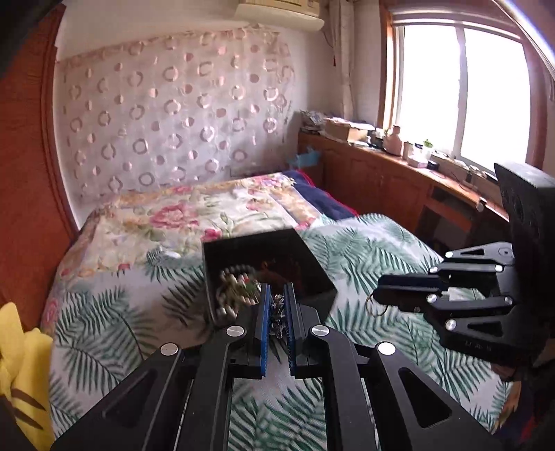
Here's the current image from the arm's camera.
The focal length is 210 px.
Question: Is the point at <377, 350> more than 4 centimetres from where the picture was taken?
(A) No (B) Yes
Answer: B

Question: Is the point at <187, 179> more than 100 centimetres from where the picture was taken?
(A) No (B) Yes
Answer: B

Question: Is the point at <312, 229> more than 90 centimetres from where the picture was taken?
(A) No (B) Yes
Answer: A

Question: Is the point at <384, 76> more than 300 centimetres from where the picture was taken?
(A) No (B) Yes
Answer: A

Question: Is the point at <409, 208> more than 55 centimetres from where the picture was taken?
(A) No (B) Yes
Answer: B

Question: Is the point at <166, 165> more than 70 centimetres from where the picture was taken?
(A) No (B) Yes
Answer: B

